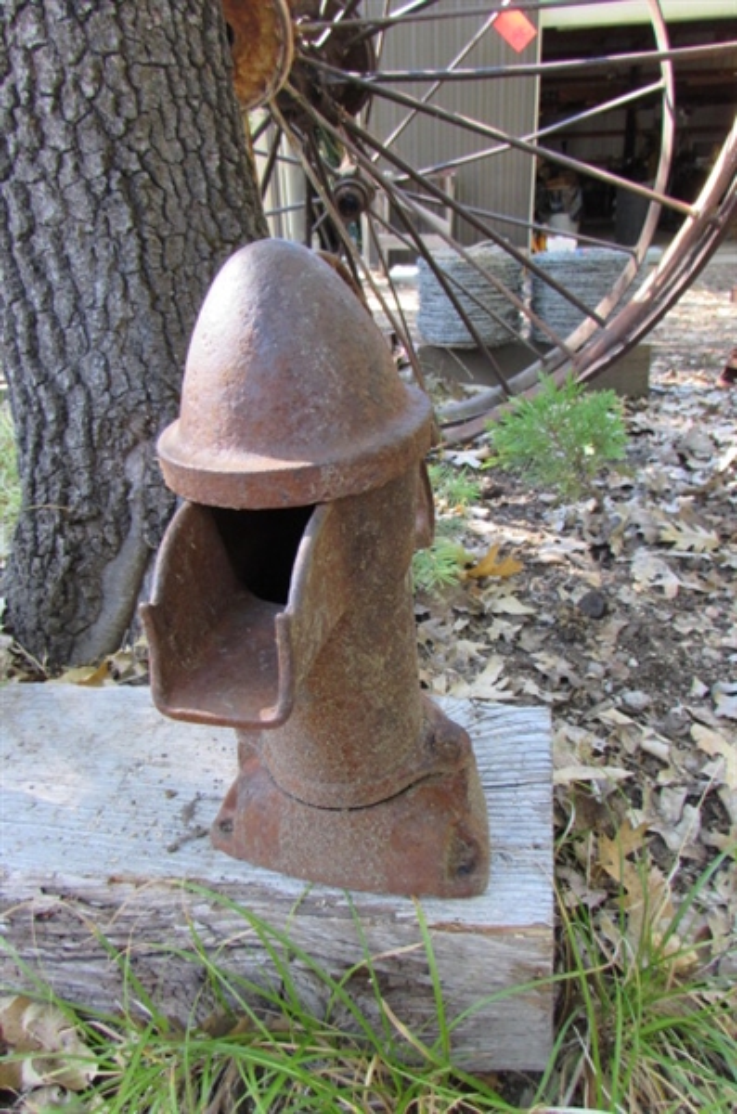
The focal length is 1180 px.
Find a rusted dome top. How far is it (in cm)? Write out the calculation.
Position in the image: (288, 390)
Opposite edges: (275, 240), (299, 504)
Apparent size = sqrt((299 - 275)^2 + (504 - 240)^2) = 265 px
Physical size ≈ 15.4 cm
Depth = focal length * physical size / apparent size = 1180 * 15.4 / 265 = 68.6 cm
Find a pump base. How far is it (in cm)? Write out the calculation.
Position in the image: (364, 836)
Opposite edges: (216, 825), (487, 843)
Apparent size = sqrt((487 - 216)^2 + (843 - 825)^2) = 272 px
Physical size ≈ 19.6 cm
Depth = focal length * physical size / apparent size = 1180 * 19.6 / 272 = 85.0 cm
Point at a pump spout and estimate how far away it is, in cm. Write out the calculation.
Position in the image: (242, 611)
Opposite edges: (193, 721), (288, 509)
Apparent size = sqrt((288 - 193)^2 + (721 - 509)^2) = 232 px
Physical size ≈ 14.3 cm
Depth = focal length * physical size / apparent size = 1180 * 14.3 / 232 = 72.7 cm
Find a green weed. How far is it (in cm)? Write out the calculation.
Position in the image: (561, 437)
Opposite edges: (492, 448), (624, 426)
Apparent size = sqrt((624 - 492)^2 + (448 - 426)^2) = 134 px
Physical size ≈ 18.8 cm
Depth = focal length * physical size / apparent size = 1180 * 18.8 / 134 = 165.6 cm
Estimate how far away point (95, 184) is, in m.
1.11
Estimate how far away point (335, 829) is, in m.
0.85
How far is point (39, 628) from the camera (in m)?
1.29
